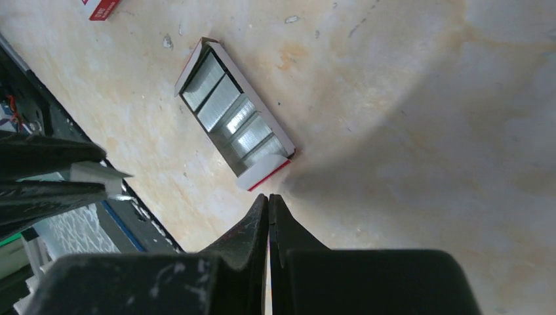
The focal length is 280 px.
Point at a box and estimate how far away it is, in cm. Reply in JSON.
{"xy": [246, 134], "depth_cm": 14.4}
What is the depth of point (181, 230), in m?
0.245
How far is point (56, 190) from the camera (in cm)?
10.6
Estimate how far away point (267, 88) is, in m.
0.135
